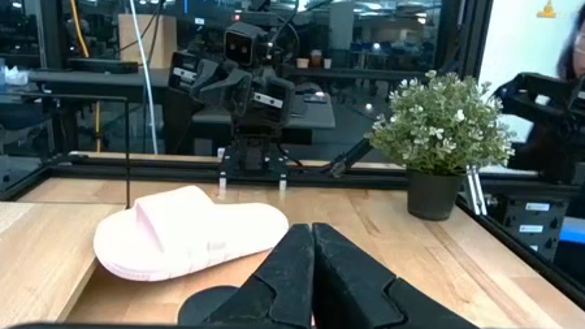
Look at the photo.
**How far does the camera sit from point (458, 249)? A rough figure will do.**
Depth: 59 cm.

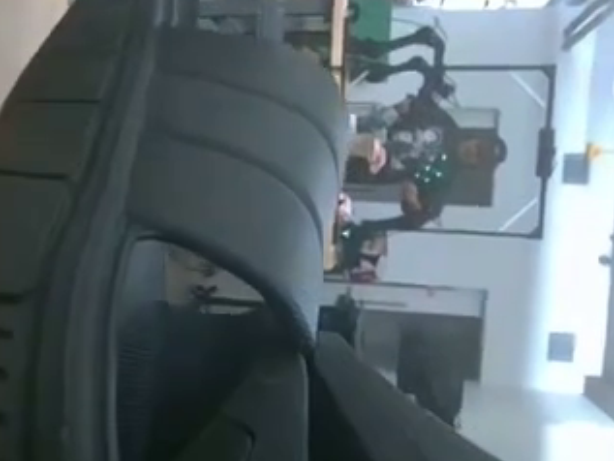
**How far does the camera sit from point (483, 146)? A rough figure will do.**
Depth: 363 cm.

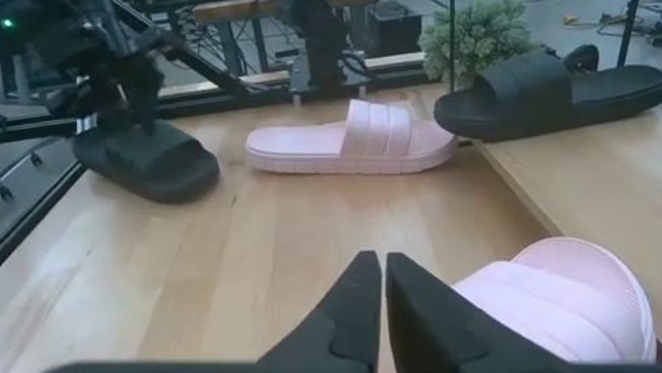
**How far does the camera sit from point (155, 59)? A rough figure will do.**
Depth: 53 cm.

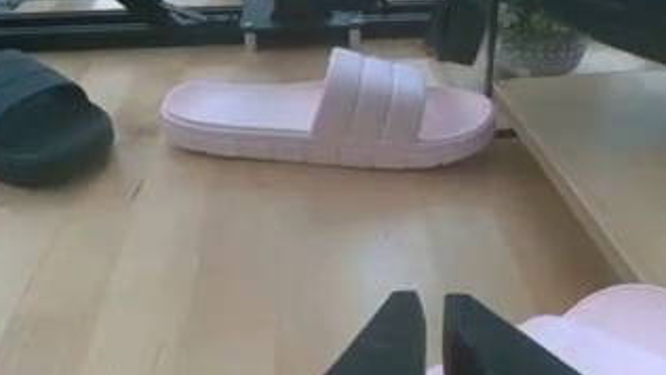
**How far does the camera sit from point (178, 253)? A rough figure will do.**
Depth: 42 cm.

